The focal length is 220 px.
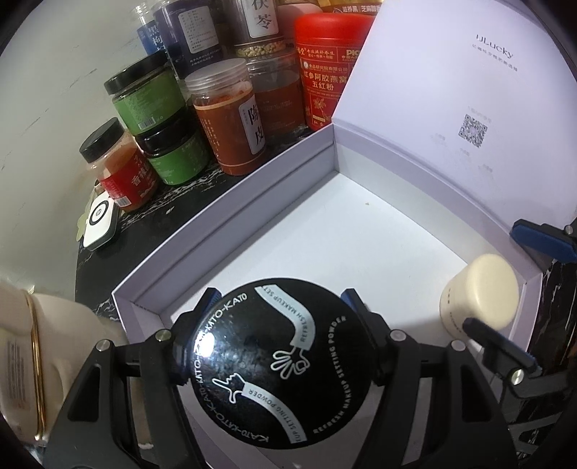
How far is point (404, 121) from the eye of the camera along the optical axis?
133 millimetres

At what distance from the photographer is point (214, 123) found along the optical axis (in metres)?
0.183

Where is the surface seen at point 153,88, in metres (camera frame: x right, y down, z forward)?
(-0.124, -0.137, 0.154)

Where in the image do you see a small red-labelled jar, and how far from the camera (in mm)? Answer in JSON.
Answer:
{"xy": [119, 170], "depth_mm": 191}

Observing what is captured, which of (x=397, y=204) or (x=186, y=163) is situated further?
(x=186, y=163)

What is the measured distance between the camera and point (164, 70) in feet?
0.507

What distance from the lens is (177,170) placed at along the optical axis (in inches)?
9.02

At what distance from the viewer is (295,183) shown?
185 mm

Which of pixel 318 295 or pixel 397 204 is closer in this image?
pixel 318 295

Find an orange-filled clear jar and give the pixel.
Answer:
(231, 123)

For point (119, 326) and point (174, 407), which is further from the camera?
point (119, 326)

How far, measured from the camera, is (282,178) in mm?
172

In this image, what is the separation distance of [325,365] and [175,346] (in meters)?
0.055

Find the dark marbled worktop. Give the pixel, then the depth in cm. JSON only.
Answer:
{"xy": [152, 231], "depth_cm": 21.9}

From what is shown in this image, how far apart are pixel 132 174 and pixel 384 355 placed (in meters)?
0.274

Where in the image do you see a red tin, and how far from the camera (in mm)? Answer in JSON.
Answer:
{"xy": [325, 69], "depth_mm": 174}

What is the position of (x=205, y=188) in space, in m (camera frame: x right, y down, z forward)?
(-0.086, -0.049, 0.238)

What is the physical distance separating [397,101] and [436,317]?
6.54 inches

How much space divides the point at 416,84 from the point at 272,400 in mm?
205

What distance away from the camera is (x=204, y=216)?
142mm

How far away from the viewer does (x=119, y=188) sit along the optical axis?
0.665 feet
